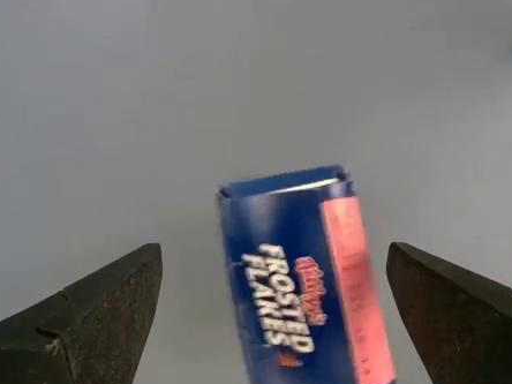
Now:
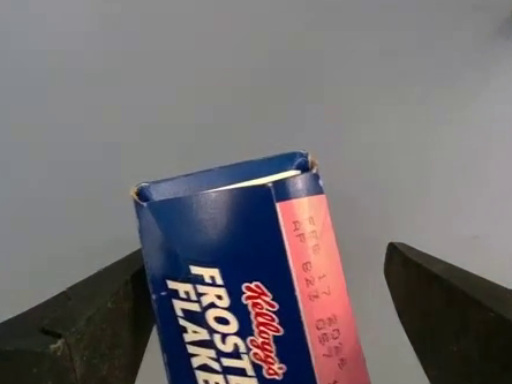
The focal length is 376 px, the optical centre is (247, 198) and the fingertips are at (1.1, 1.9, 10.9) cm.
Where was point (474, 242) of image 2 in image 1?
[474, 242]
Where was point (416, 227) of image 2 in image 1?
[424, 224]
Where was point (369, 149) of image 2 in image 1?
[387, 153]
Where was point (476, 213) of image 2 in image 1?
[478, 215]
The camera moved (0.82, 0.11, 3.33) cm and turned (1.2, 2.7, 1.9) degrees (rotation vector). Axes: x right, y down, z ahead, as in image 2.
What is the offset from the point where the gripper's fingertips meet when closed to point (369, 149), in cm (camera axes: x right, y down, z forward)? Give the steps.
Match in image 1: (387, 153)
Lens distortion: small
Corrected for the turn = (387, 153) rotated by (-1.2, -2.7, -1.9) degrees = (365, 157)
Shift in y = 157 − 149 = 8 px, too small to triangulate
Estimated depth ≈ 20.5 cm
Right of the camera = (x − centre x) × depth / focal length = (369 − 247) × 20.5 / 376 = 6.7 cm
Down from the camera = (y − centre y) × depth / focal length = (149 − 198) × 20.5 / 376 = -2.7 cm
From the fingertips = (right, down, depth) − fingertips = (6.7, -2.7, 20.5) − (1.1, 1.9, 10.9) = (5.6, -4.6, 9.6) cm
Would closing now pinch that exact spot? no
